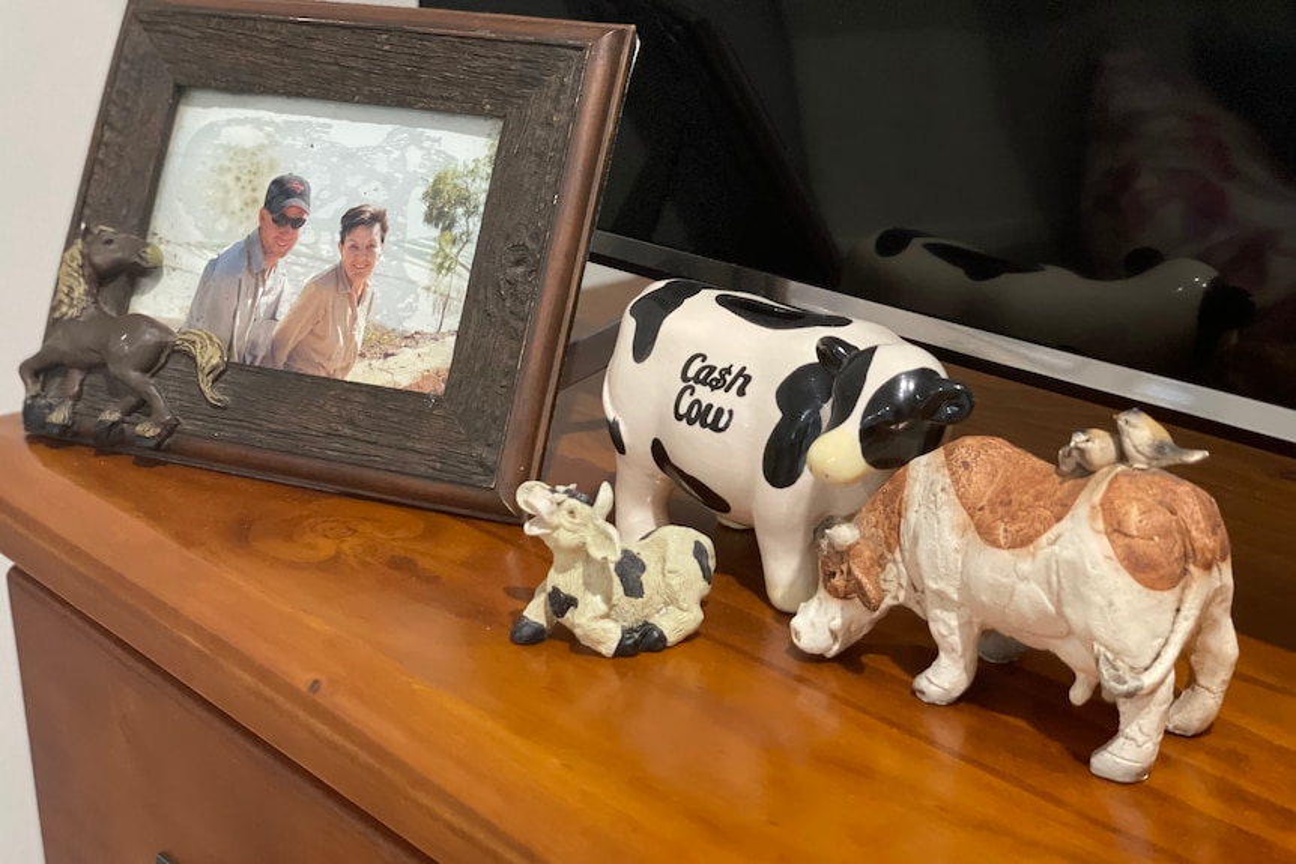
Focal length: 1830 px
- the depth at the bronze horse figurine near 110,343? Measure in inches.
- It's about 29.2in away.
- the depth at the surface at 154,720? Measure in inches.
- It's about 27.4in away.
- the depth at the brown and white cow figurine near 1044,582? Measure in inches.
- It's about 22.3in away.
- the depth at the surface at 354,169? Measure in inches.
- It's about 29.5in away.
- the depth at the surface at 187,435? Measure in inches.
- It's about 28.9in away.
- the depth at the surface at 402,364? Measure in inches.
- It's about 28.6in away.
